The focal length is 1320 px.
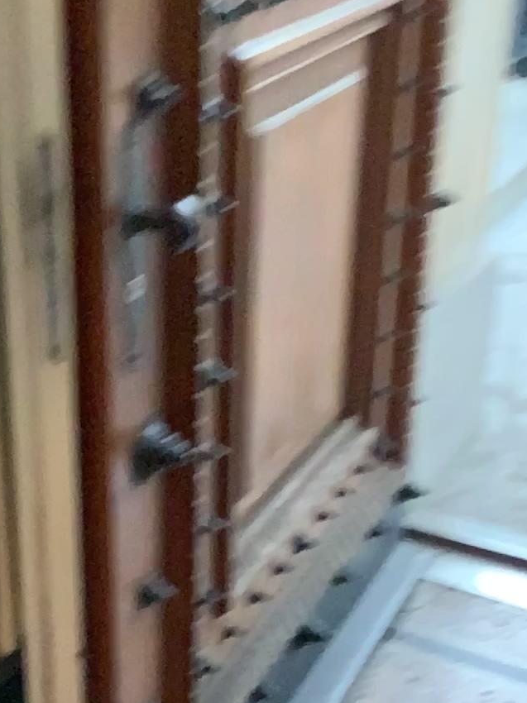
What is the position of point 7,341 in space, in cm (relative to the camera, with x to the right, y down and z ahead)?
(-26, -1, 133)

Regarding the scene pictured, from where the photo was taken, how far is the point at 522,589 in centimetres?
269

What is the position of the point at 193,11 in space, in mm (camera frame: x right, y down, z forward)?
(-69, -331, 1304)

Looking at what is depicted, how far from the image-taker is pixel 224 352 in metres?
1.78

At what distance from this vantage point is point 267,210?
1843mm

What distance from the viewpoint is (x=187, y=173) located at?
1.47m

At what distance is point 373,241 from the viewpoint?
247 cm

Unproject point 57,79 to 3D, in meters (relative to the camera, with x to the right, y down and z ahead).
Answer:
(-0.19, -0.25, 1.23)

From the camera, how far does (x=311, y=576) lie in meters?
2.31

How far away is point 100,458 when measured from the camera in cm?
142

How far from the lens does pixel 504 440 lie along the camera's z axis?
3379 millimetres

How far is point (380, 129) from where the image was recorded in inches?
95.1
